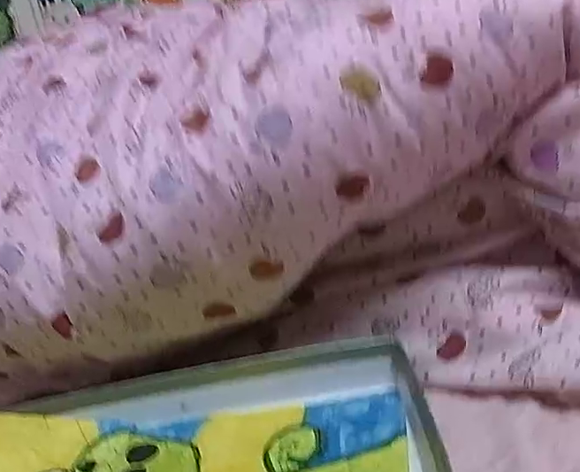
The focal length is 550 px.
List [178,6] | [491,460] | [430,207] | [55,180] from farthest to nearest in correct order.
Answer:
[178,6], [430,207], [55,180], [491,460]

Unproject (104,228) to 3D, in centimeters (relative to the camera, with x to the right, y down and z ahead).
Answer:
(-10.6, -0.8, 30.5)

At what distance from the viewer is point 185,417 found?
0.356m

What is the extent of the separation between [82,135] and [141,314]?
5.03 inches

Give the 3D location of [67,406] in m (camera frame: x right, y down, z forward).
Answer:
(-0.165, 0.119, 0.364)

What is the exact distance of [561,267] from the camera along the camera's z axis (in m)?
0.327

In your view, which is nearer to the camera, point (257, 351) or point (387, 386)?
point (387, 386)

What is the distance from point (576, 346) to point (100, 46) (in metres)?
0.415

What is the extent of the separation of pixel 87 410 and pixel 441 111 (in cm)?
30.8

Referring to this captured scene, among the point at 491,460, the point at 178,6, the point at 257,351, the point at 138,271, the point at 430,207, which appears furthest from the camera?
the point at 178,6

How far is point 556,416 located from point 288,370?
0.580 ft

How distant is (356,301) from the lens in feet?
1.219

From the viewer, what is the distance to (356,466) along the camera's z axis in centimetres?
28.7

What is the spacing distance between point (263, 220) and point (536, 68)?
0.554 ft

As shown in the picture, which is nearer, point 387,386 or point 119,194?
point 119,194

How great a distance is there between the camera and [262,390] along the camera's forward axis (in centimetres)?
35.3

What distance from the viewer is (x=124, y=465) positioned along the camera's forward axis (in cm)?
32.6

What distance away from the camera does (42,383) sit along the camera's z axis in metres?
0.382

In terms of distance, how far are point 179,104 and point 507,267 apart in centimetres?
22.9

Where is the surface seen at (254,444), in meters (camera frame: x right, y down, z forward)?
(-0.022, 0.128, 0.319)

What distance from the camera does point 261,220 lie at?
29.1 cm

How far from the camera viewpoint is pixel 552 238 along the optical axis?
31.9 centimetres

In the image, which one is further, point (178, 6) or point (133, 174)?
point (178, 6)
